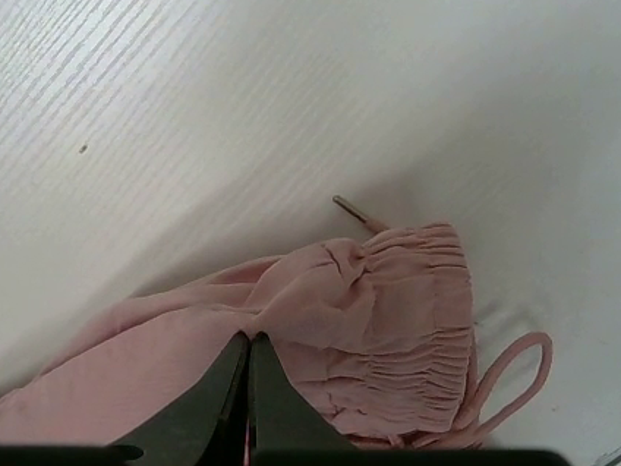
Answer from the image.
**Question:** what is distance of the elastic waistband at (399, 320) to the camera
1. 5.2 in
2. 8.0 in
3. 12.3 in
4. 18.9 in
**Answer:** 2

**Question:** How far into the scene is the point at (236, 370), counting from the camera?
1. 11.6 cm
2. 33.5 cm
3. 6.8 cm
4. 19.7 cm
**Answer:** 1

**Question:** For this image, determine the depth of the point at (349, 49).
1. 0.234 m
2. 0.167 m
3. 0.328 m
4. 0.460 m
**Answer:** 1

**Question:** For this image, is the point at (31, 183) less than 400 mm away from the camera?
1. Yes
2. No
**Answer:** 1

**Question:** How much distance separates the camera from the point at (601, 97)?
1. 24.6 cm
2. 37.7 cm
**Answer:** 1

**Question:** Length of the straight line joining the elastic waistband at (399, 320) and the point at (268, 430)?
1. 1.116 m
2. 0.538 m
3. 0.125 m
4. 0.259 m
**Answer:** 3

